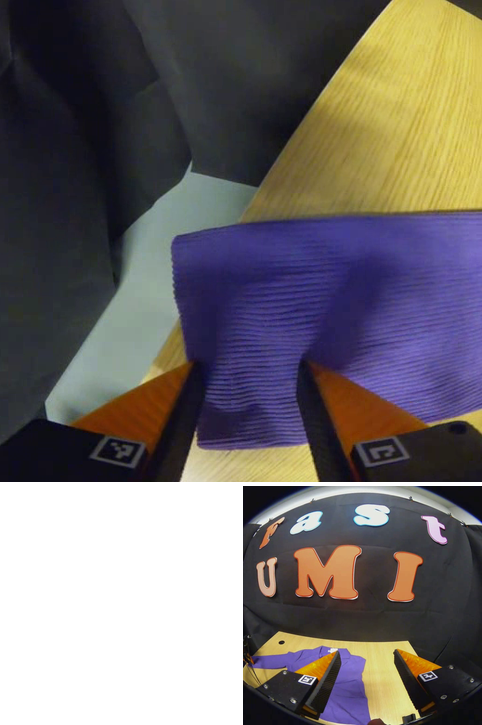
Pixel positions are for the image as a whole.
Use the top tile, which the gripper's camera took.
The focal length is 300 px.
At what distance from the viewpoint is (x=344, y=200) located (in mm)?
133

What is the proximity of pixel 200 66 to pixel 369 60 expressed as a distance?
1.041 ft

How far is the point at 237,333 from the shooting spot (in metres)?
0.127

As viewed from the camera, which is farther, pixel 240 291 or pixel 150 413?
pixel 240 291

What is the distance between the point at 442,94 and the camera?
0.431 ft

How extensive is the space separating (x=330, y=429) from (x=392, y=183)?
12.5 centimetres

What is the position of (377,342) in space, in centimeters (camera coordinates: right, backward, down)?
(6.2, -11.8, 5.2)

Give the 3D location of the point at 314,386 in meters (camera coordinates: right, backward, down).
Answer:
(0.029, -0.103, 0.066)

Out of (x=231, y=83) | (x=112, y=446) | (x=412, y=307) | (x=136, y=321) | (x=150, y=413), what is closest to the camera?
(x=112, y=446)

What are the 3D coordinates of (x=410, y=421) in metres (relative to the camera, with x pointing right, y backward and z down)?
(0.057, -0.070, 0.068)

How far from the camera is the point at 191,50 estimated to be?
346mm

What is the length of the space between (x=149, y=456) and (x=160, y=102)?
564 millimetres

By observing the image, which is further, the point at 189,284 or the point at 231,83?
the point at 231,83

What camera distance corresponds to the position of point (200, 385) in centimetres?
11.7

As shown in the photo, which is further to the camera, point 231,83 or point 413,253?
point 231,83

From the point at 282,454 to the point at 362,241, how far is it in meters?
0.132

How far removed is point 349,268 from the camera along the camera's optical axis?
0.125m

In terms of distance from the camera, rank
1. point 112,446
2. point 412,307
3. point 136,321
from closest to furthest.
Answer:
point 112,446 < point 412,307 < point 136,321

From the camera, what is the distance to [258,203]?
138 mm

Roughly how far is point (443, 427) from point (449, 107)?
0.610ft

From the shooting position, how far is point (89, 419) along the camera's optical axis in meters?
0.075

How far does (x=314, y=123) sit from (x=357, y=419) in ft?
0.490

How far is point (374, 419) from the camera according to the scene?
0.075m
